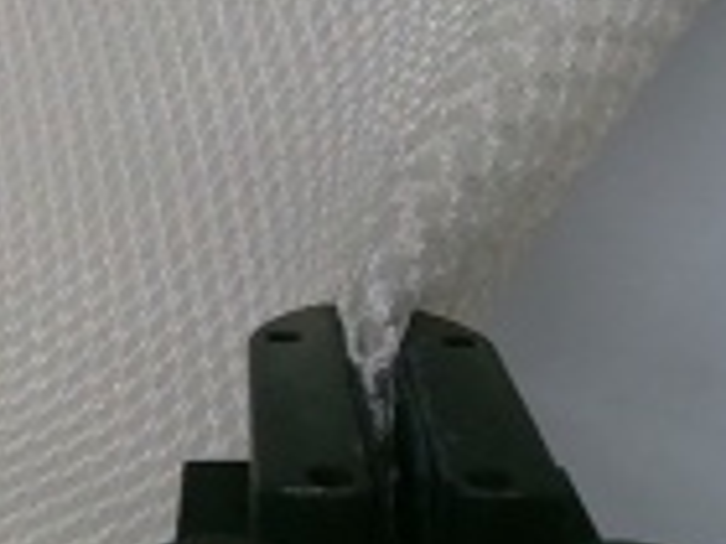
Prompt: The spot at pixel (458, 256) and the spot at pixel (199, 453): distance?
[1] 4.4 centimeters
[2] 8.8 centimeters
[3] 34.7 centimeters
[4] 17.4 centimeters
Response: 1

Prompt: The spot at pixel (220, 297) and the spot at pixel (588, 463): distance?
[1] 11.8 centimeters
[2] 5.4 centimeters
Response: 2

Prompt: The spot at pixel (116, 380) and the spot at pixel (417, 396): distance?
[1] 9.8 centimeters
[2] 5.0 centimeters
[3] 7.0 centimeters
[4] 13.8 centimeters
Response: 3

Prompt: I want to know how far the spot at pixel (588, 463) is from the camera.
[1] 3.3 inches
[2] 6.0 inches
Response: 2

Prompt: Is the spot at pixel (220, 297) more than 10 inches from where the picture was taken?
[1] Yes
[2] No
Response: 2

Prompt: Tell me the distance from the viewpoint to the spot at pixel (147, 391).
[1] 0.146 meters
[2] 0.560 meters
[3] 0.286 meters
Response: 1

